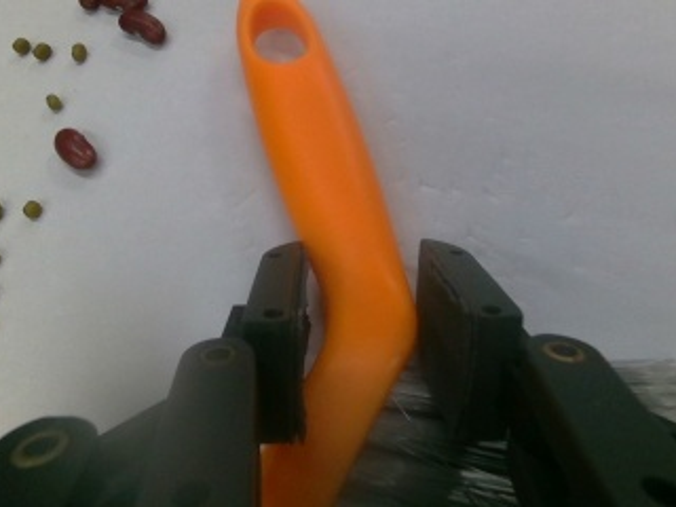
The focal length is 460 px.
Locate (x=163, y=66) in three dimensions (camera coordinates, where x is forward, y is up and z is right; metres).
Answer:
(0.140, 0.058, -0.054)

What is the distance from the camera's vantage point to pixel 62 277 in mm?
116

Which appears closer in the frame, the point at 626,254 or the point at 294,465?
the point at 294,465

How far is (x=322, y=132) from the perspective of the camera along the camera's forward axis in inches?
3.83

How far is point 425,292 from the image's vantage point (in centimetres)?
8.6

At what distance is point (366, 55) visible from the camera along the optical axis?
13.9cm

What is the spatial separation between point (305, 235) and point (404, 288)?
23 mm

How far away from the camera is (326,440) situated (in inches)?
3.15

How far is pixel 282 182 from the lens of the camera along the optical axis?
0.100m

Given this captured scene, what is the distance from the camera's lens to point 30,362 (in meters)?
0.108

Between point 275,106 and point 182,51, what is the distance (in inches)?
2.49

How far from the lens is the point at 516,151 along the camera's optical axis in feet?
0.413

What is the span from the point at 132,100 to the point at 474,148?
0.101 meters

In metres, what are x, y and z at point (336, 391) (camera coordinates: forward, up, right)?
(0.083, -0.025, 0.000)

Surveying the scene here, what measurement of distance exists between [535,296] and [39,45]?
0.164 meters

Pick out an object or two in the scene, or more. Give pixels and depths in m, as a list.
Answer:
- orange brush (339, 212): 0.092 m

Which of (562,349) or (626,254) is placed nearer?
(562,349)
